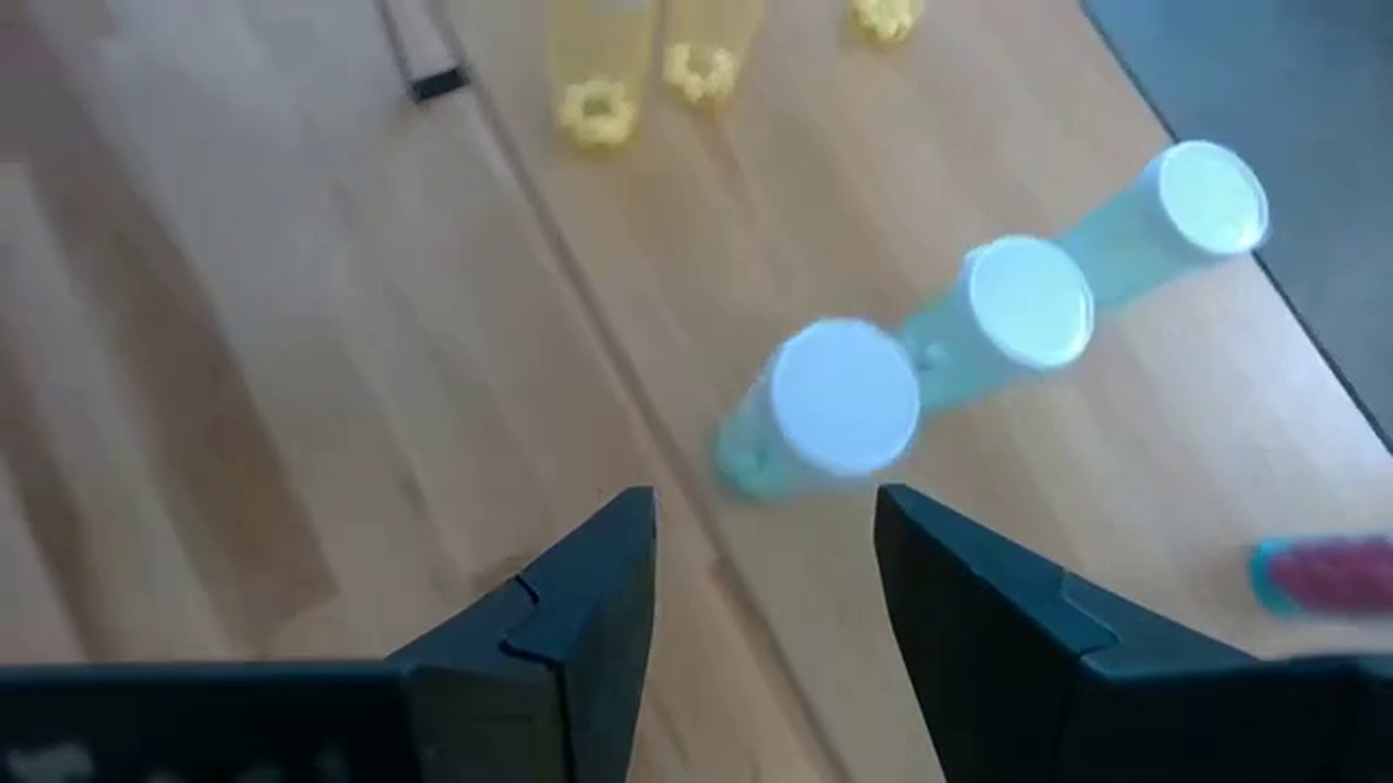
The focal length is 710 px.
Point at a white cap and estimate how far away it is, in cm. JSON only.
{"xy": [1028, 286], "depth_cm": 13.2}
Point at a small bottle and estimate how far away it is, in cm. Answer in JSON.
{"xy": [621, 42], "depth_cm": 16.6}
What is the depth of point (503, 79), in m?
0.190
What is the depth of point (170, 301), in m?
0.298
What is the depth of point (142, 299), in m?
0.296
